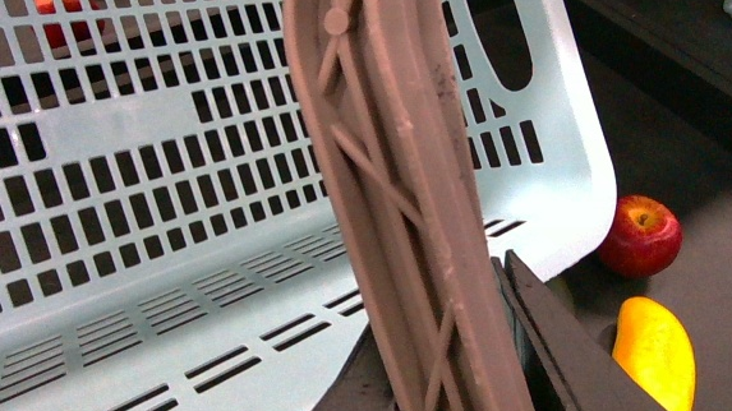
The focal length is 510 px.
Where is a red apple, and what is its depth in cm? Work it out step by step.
Pixel: (643, 243)
Edges: (627, 276), (658, 202)
Size in pixels = √((658 - 627)² + (276 - 202)²) = 80 px
True size ≈ 7.9 cm
Distance = focal length · true size / size in pixels = 510 · 7.9 / 80 = 50.4 cm
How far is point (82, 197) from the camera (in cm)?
39.2
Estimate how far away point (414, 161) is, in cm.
6.7
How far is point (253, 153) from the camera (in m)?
0.364
